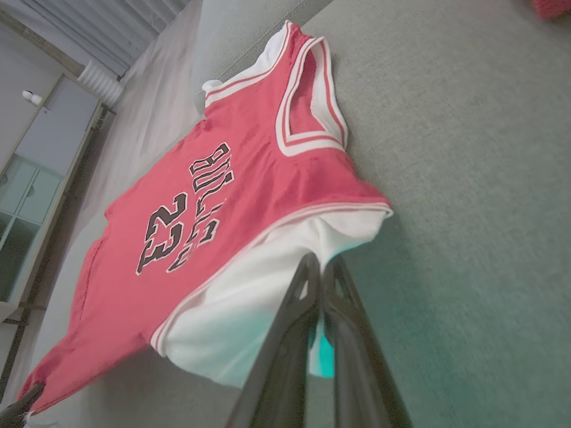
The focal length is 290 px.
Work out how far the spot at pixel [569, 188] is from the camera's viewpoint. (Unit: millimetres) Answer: 128 millimetres
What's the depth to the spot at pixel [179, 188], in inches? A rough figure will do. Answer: 14 inches
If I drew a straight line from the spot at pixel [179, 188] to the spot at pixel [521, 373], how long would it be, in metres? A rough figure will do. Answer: 0.35 metres
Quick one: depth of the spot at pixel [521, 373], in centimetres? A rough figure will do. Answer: 12 centimetres
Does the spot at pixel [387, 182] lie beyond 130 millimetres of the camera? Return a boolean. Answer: True
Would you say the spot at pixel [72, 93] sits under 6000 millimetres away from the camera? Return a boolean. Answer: True
